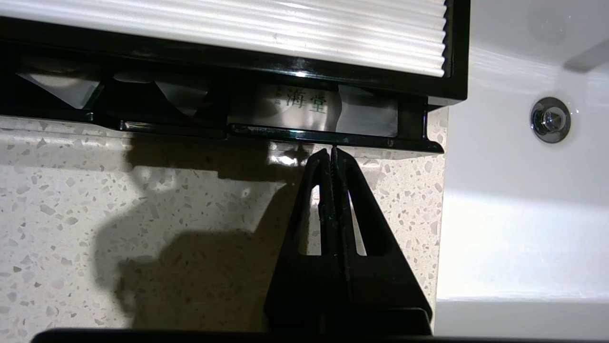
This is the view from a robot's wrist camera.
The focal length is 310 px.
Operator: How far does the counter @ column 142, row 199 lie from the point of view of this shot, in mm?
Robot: Somewhere near 157mm.
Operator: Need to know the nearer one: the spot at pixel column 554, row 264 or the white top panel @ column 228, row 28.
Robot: The white top panel @ column 228, row 28 sits closer.
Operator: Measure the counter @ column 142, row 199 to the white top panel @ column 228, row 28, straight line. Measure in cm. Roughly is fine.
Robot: Looks like 10cm.
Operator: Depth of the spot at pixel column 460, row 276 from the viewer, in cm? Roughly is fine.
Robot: 33cm from the camera.
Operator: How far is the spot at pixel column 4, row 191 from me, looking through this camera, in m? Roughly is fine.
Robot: That's 0.15m.
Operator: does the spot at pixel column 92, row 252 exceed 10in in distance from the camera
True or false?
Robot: false
